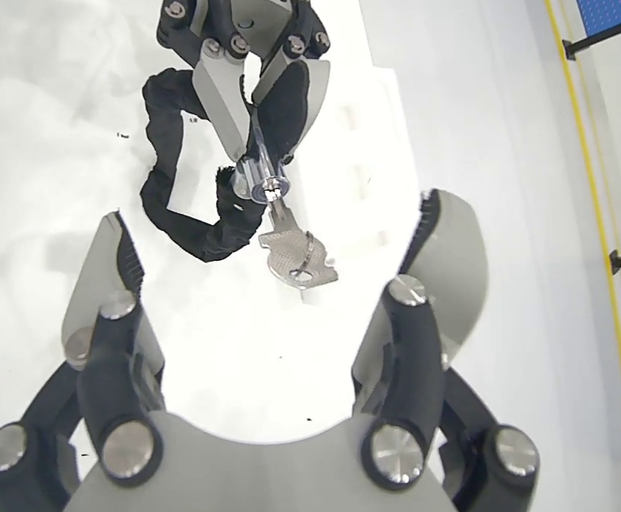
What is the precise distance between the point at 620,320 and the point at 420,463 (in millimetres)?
3329

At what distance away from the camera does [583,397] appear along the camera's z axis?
7.371 ft

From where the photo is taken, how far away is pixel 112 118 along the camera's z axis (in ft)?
1.10

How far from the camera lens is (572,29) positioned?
7.065ft

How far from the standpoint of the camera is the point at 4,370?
30.0 cm

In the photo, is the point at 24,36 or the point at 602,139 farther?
the point at 602,139

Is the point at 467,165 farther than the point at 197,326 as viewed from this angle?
Yes

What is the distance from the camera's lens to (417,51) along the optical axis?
4.657ft

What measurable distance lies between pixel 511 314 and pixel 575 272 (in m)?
0.75

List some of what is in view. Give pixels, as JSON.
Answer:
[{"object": "key", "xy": [297, 259]}]

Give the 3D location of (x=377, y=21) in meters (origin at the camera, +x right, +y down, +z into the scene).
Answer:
(0.264, -0.914, 1.289)

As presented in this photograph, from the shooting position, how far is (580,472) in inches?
87.61

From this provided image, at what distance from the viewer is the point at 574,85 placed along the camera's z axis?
7.367 feet

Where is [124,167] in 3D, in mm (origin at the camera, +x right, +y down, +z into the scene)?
(-198, -92, 347)

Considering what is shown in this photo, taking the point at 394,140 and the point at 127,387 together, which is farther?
the point at 394,140

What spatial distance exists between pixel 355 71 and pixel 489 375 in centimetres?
164.0

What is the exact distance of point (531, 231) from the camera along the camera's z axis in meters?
1.92

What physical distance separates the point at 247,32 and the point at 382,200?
35.8 centimetres
